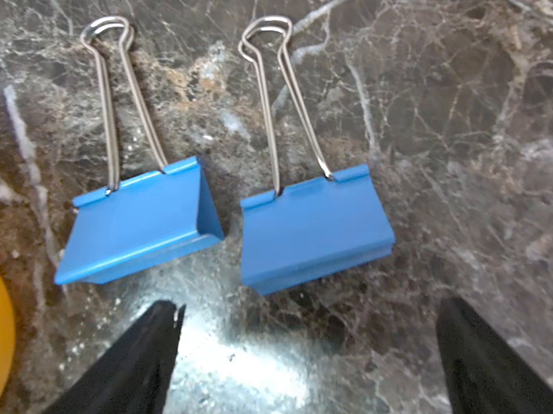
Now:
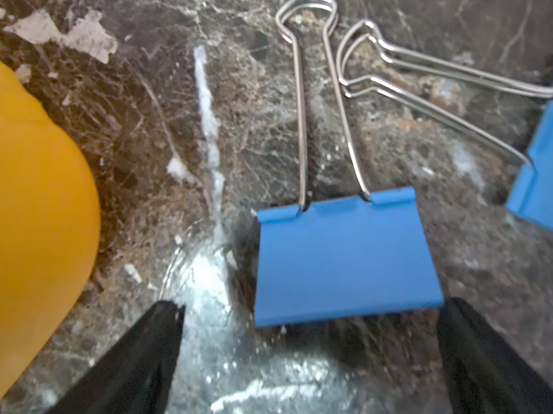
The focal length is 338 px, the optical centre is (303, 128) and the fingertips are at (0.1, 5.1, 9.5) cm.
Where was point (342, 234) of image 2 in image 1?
[139, 203]
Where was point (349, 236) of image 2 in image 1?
[144, 202]
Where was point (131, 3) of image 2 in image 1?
out of view
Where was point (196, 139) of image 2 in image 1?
[17, 163]
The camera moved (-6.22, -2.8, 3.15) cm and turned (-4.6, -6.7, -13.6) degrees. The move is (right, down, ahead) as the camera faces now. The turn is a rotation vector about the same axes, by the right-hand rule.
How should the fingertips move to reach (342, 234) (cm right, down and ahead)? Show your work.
Match in image 1: (139, 203)
Lens distortion: small
Without the rotation = (139, 203) rotated by (4.6, 6.7, 13.6) degrees = (177, 139)
Shift in x = 177 − 342 = -165 px
Pixels from centre = 177 − 303 = -126 px
Depth = (focal length × move right − pixels from centre × move ahead) ÷ shift = (338 × (-6.22) − (-126) × 3.15) ÷ (-165) = (-2102.36 − (-396.9)) ÷ (-165) = -1705.46 ÷ (-165) = 10.3 cm
Right of the camera ≈ 1.2 cm
Down from the camera ≈ 3.0 cm
From the fingertips = (right, down, depth) − fingertips = (1.2, 3.0, 10.3) − (0.1, 5.1, 9.5) = (1.1, -2.1, 0.8) cm
If I closed now, would that point be between the fingertips? no
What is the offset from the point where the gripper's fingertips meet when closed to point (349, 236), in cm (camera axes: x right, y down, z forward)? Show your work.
Match in image 1: (144, 202)
Lens distortion: small
Without the rotation = (144, 202) rotated by (4.6, 6.7, 13.6) degrees = (182, 139)
Shift in x = 182 − 349 = -167 px
Pixels from centre = 182 − 303 = -121 px
Depth = (focal length × move right − pixels from centre × move ahead) ÷ shift = (338 × (-6.22) − (-121) × 3.15) ÷ (-167) = (-2102.36 − (-381.15)) ÷ (-167) = -1721.21 ÷ (-167) = 10.3 cm
Right of the camera ≈ 1.4 cm
Down from the camera ≈ 3.1 cm
From the fingertips = (right, down, depth) − fingertips = (1.4, 3.1, 10.3) − (0.1, 5.1, 9.5) = (1.3, -2.0, 0.8) cm
If I closed now, would that point be between the fingertips? no
